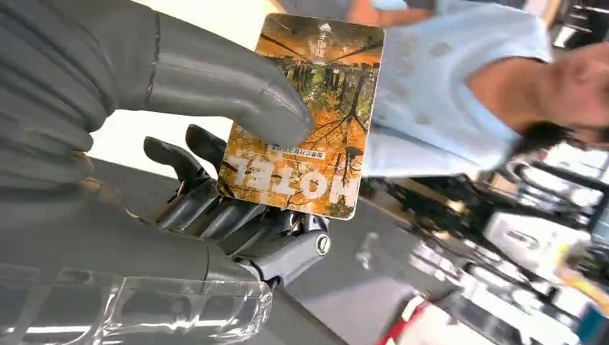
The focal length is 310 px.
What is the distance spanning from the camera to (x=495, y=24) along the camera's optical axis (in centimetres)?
63.3

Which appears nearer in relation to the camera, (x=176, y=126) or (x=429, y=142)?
(x=176, y=126)

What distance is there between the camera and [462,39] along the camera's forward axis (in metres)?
0.65

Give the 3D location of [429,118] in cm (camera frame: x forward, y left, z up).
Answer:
(69.9, -28.0, 12.6)

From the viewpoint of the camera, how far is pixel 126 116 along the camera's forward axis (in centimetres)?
35.3

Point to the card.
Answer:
(335, 118)

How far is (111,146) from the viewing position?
0.35m

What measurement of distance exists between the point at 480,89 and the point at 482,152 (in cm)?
13.4

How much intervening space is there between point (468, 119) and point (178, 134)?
58.8 centimetres

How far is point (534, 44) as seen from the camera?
62.1 centimetres

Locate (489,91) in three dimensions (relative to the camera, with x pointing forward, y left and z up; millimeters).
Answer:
(644, -384, 174)

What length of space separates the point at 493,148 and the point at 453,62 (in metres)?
0.20

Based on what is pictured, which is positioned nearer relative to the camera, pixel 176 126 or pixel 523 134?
pixel 176 126

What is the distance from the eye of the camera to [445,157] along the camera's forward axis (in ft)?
2.30

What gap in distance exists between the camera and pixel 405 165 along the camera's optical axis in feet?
2.40

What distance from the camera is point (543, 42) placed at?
620mm

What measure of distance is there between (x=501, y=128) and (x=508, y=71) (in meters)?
0.12
